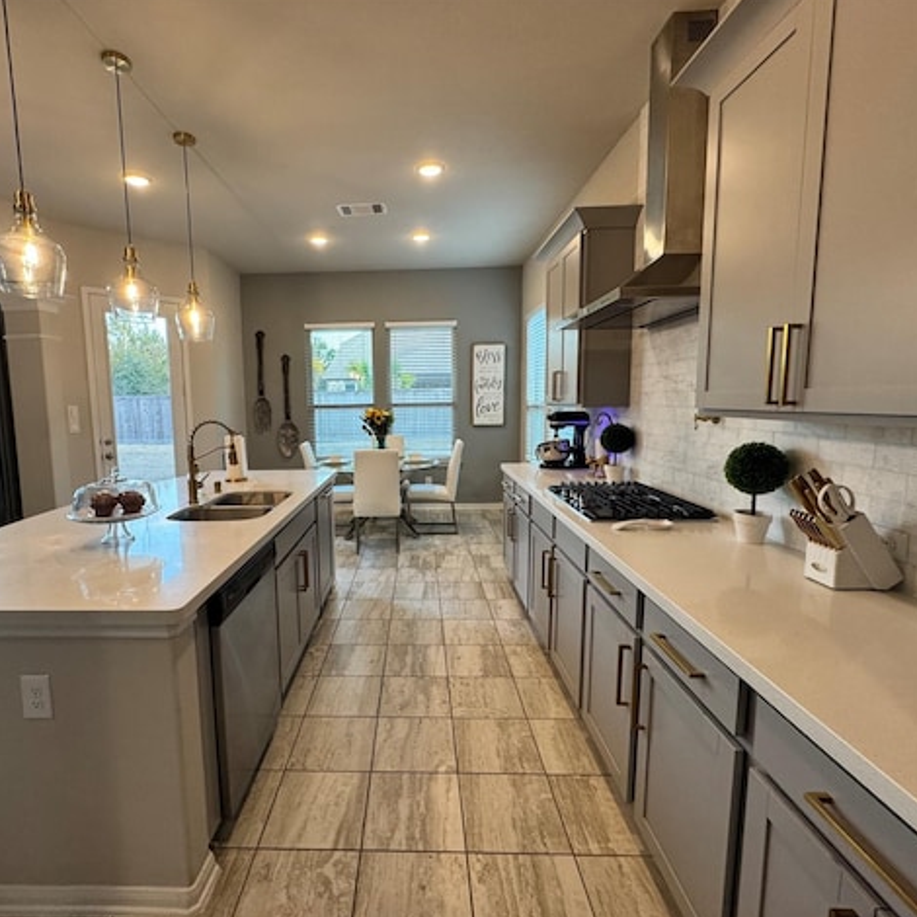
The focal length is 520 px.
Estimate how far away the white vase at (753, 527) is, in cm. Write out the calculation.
Edges: (732, 521), (771, 521)
Actual size ~ 13.3 cm
Apparent size = 771 - 732 = 39 px
Depth = focal length * actual size / apparent size = 520 * 13.3 / 39 = 177.3 cm
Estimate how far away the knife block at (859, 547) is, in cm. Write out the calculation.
Edges: (803, 573), (901, 573)
Actual size ~ 25.3 cm
Apparent size = 901 - 803 = 98 px
Depth = focal length * actual size / apparent size = 520 * 25.3 / 98 = 134.2 cm
